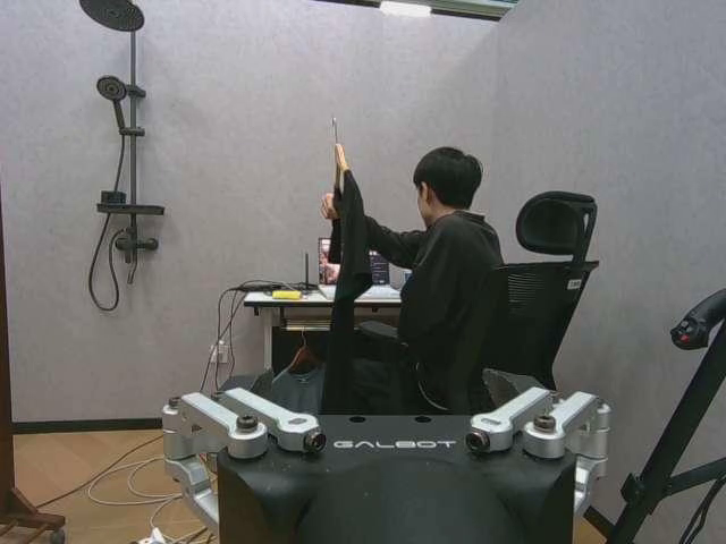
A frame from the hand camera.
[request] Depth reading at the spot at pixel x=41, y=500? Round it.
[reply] 6 ft.
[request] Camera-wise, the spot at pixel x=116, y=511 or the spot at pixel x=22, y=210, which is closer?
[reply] The spot at pixel x=116, y=511.
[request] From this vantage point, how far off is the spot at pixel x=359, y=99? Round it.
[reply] 8 ft.
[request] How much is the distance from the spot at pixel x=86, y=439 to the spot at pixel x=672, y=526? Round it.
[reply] 8 ft.
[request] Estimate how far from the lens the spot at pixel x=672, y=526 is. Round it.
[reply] 4 ft.
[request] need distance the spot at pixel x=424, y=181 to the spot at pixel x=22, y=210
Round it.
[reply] 6 ft.
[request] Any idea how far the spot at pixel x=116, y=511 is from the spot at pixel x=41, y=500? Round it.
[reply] 1 ft.
